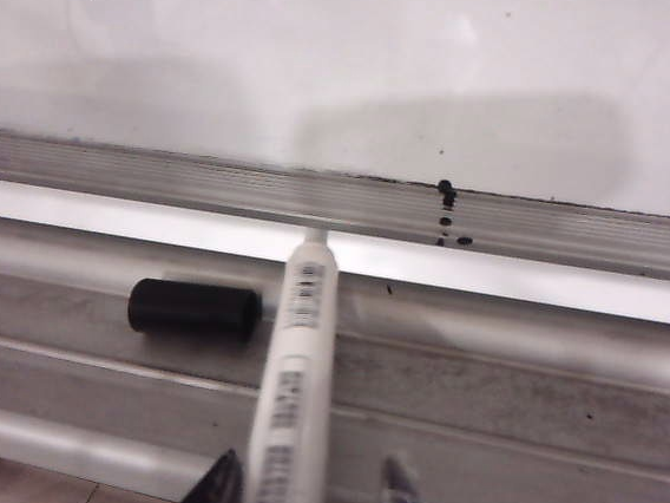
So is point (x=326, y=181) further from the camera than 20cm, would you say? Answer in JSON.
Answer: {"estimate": false}
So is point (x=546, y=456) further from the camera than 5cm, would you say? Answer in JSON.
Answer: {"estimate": true}
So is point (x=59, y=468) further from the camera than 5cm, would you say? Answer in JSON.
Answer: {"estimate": true}
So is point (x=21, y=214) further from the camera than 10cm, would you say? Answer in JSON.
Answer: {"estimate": true}
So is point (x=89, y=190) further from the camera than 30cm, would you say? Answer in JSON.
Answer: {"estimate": false}
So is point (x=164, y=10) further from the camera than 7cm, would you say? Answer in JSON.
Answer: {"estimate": true}
